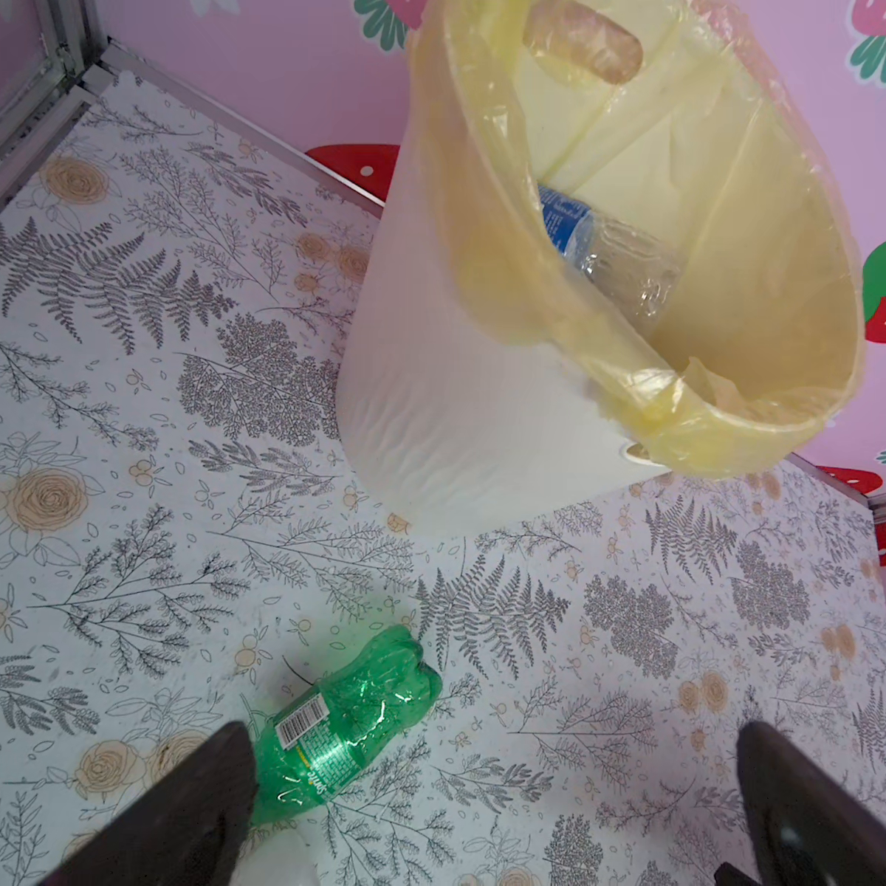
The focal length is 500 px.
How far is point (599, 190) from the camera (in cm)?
38.5
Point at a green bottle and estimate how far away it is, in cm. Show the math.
Position in the image: (331, 733)
Edges: (305, 693), (364, 769)
Apparent span = √((364 − 305)² + (769 − 693)²) = 96 px
True span ≈ 5.8 cm
Distance = focal length × true span ÷ apparent span = 500 × 5.8 ÷ 96 = 30.2 cm
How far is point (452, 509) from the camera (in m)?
0.370
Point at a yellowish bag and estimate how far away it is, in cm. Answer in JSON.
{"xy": [690, 152], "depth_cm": 34.5}
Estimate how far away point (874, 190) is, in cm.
44.9
